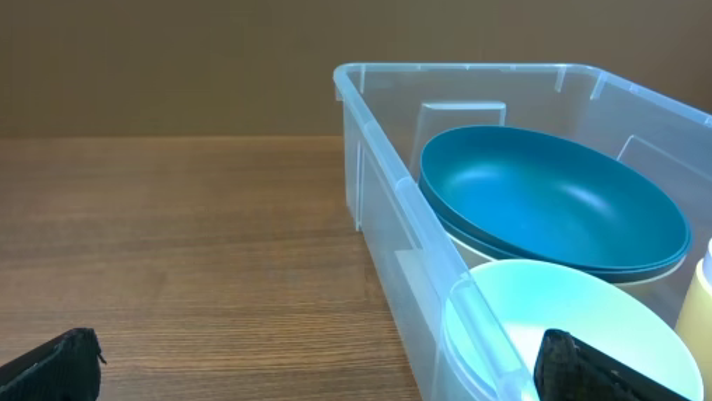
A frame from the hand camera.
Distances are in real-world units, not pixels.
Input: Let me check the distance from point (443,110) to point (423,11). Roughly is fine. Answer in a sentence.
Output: The distance is about 17 centimeters.
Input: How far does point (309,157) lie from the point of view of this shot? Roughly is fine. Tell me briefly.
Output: 56 centimeters, roughly.
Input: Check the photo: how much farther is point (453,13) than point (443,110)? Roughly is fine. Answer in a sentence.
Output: That's about 10 centimeters.
